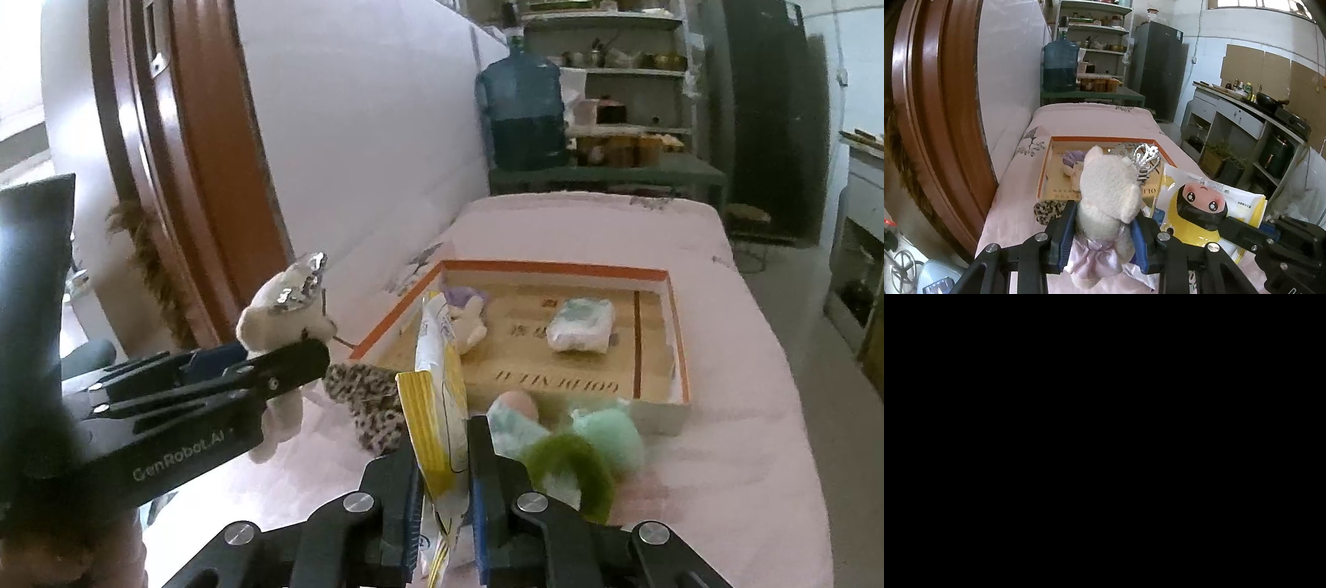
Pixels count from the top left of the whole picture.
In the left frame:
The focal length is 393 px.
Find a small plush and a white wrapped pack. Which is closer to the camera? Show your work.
Small plush: pixel (466, 316), depth ≈ 37.7 cm
White wrapped pack: pixel (583, 325), depth ≈ 33.9 cm
Compare the depths: 33.9 < 37.7
Closer to the camera: white wrapped pack
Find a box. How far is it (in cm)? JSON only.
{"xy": [672, 335], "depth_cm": 33.8}
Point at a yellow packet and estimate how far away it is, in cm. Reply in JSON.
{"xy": [437, 392], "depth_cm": 10.7}
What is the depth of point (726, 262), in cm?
48.2
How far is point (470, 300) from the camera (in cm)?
40.1
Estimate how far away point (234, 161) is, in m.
0.324
